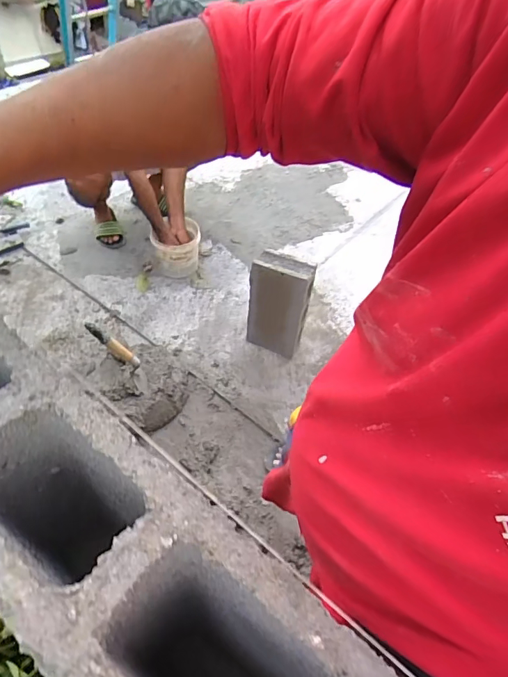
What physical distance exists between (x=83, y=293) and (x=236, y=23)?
1720 millimetres

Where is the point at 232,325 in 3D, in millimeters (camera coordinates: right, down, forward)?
(-88, -52, 1797)

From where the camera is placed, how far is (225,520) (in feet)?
0.720

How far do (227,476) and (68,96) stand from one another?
1256mm

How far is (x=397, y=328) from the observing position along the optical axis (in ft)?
0.896

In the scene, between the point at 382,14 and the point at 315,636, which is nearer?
the point at 315,636

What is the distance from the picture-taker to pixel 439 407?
241 mm

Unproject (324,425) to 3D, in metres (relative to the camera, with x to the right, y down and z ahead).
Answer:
(0.058, 0.071, 0.365)

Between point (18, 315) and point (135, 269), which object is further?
point (135, 269)

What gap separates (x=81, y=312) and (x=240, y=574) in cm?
176.5

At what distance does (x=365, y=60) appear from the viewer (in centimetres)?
25.3

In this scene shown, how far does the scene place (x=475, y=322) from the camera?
21.6cm

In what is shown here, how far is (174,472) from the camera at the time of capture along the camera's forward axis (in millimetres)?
234

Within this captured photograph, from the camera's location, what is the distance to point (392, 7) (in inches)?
9.68

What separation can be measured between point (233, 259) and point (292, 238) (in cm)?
34.7

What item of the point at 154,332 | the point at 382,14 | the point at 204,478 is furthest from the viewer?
the point at 154,332

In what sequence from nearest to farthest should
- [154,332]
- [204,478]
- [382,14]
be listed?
[382,14]
[204,478]
[154,332]

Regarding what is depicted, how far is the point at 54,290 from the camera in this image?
188.6 cm

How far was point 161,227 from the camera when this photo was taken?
1.879m

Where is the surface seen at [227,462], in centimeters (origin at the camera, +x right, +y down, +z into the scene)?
(-8.3, 39.5, 142.4)

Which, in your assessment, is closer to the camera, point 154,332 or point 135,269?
point 154,332

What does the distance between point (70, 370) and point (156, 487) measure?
1.526 metres

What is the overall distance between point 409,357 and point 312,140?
16.7cm
